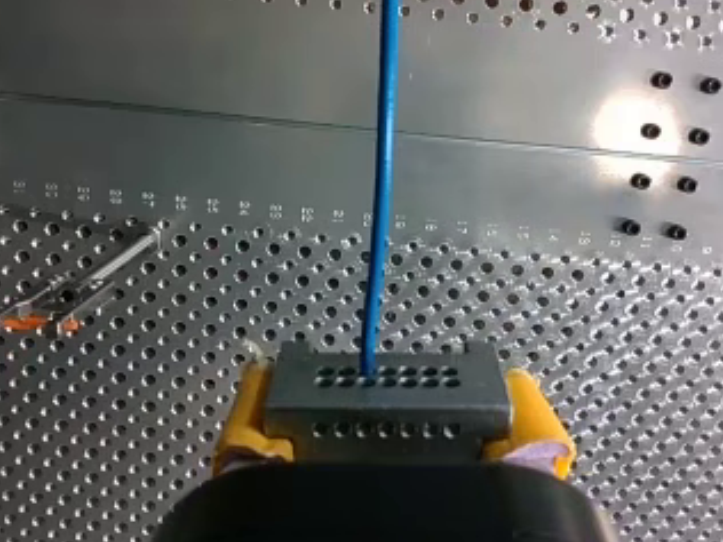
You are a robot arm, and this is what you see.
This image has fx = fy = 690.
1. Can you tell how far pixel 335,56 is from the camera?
0.414 m
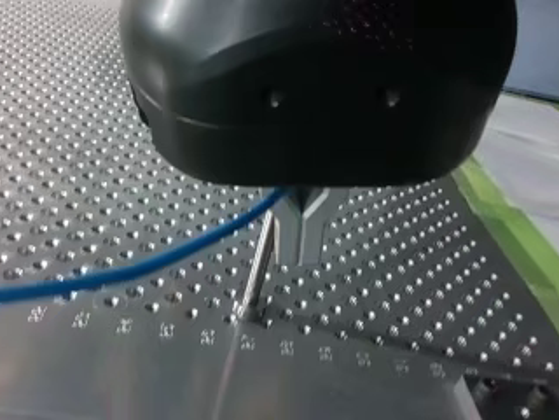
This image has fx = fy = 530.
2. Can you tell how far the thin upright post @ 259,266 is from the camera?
0.263 m
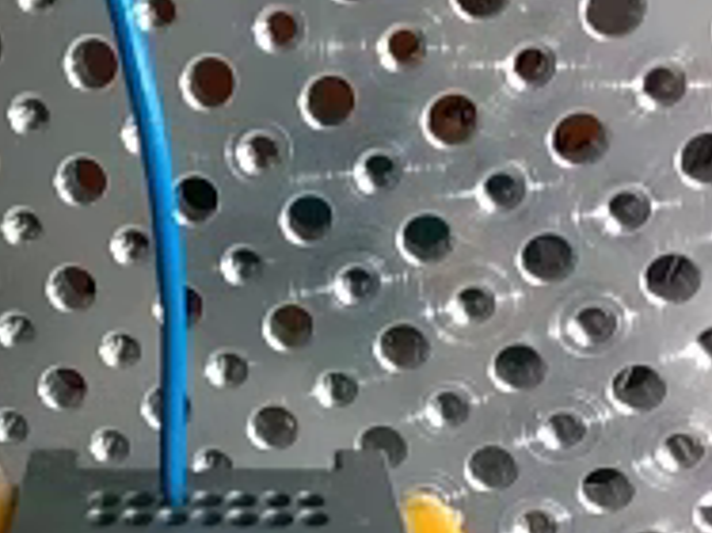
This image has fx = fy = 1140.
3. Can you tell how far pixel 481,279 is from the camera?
0.201 m
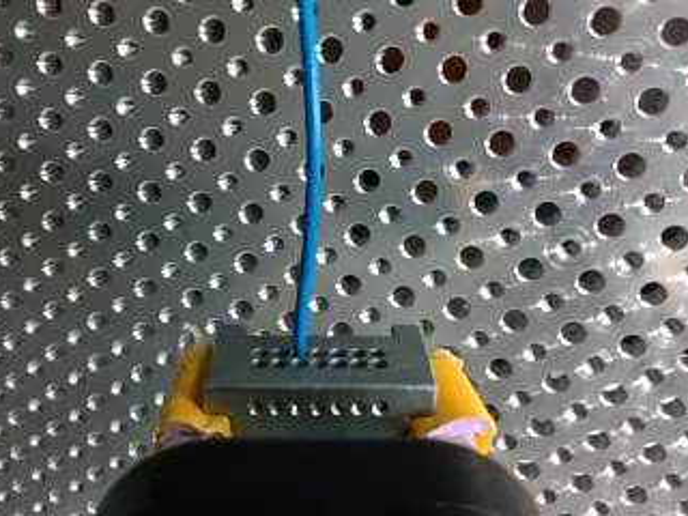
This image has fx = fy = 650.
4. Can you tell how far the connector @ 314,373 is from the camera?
0.116 m
